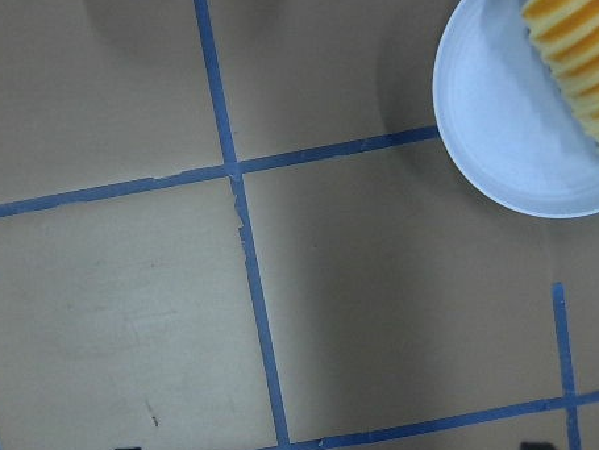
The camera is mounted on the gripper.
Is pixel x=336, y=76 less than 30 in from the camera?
yes

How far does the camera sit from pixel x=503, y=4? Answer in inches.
18.4 in

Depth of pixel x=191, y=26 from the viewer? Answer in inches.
18.4 in

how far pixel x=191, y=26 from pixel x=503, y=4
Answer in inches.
9.3 in

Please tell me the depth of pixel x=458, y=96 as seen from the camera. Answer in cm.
47.3 cm

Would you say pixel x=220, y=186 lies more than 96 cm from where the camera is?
no

